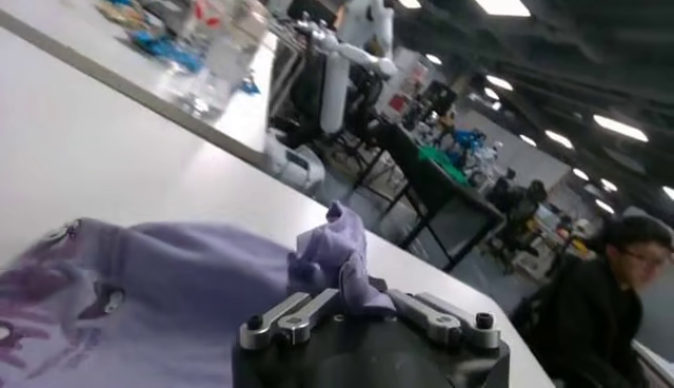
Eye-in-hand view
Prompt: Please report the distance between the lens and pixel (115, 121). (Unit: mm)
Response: about 421 millimeters

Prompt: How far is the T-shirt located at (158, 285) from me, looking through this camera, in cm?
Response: about 26.1 centimeters

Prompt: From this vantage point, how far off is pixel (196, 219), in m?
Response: about 0.372 meters

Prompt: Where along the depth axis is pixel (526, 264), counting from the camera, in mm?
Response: about 4180 millimeters

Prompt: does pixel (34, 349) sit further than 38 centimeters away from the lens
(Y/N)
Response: N

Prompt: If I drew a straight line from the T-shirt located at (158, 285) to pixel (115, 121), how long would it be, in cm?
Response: about 26.5 centimeters

